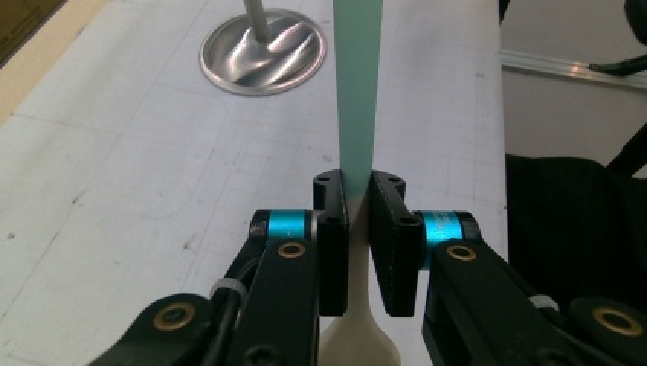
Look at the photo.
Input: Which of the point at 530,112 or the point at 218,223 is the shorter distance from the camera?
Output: the point at 218,223
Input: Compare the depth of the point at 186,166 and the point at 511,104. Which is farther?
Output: the point at 511,104
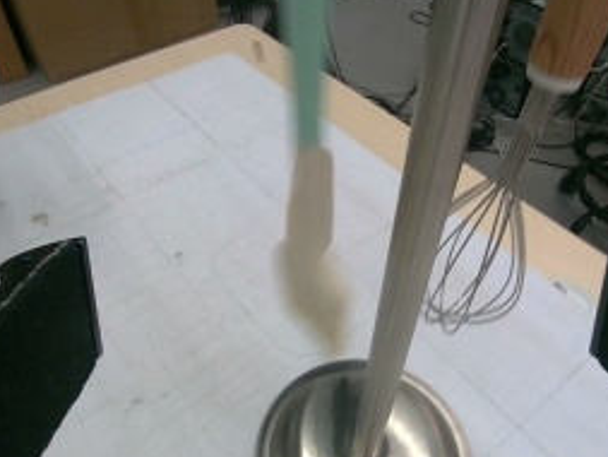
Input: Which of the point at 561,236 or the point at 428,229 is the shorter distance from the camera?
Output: the point at 428,229
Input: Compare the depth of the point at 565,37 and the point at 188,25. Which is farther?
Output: the point at 188,25
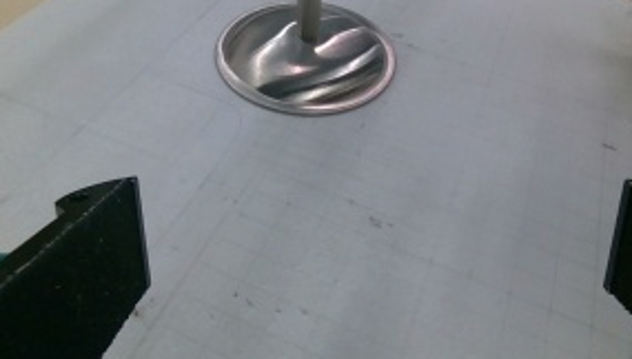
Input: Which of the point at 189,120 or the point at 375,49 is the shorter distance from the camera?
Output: the point at 189,120
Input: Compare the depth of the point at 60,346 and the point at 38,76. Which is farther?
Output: the point at 38,76
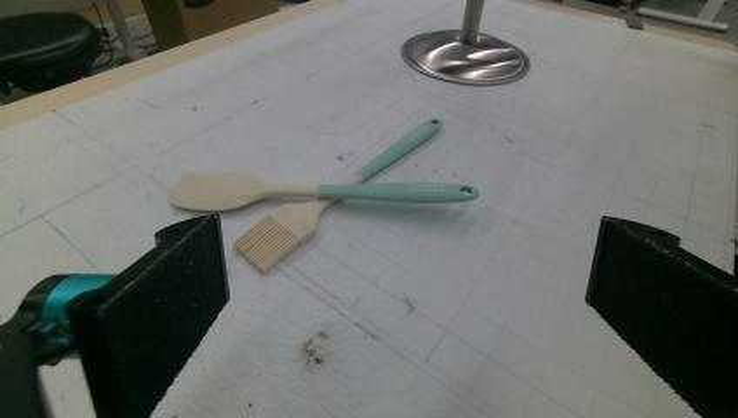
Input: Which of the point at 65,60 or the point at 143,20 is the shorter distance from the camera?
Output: the point at 65,60
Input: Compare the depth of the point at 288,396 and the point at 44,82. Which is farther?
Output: the point at 44,82
